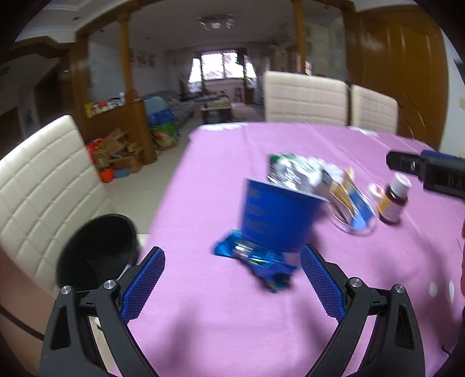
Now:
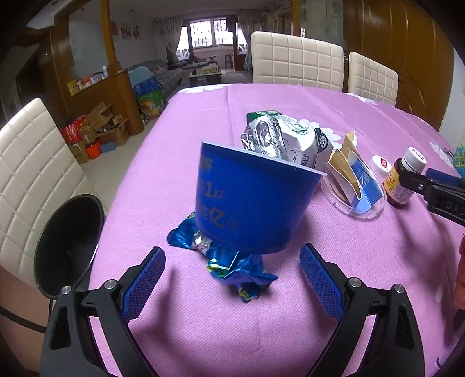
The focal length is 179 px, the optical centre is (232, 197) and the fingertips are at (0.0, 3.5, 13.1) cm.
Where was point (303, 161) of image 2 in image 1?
[312, 192]
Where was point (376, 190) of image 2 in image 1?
[369, 212]
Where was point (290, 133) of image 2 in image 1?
[302, 172]
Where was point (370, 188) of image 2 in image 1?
[364, 210]
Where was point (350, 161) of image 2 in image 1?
[347, 191]
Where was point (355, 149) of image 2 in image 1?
[352, 181]
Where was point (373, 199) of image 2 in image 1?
[367, 219]
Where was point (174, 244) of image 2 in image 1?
[217, 254]
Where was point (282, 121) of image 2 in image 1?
[296, 163]
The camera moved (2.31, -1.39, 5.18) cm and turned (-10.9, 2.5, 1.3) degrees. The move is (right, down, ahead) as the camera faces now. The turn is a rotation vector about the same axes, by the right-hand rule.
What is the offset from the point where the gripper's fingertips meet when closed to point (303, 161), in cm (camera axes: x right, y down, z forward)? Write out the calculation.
Match in image 1: (312, 192)
Lens distortion: small
Corrected for the turn = (312, 192) rotated by (10.9, -2.5, -1.3) degrees = (304, 156)
Parallax in y = 156 - 161 = -5 px, too small to triangulate
Depth by eye: about 13.6 cm
Right of the camera: about 5.8 cm
Down from the camera: about -2.9 cm
Offset = (right, down, depth) - fingertips = (5.8, -2.9, 13.6) - (0.0, 3.5, 13.1) = (5.8, -6.4, 0.5) cm
Between the fingers? no
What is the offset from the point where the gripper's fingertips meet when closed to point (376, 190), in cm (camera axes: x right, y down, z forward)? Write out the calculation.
Match in image 1: (369, 212)
Lens distortion: too large to triangulate
Depth by eye: about 13.7 cm
Right of the camera: about 14.4 cm
Down from the camera: about -0.6 cm
Offset = (right, down, depth) - fingertips = (14.4, -0.6, 13.7) - (0.0, 3.5, 13.1) = (14.4, -4.1, 0.6) cm
Between the fingers? no
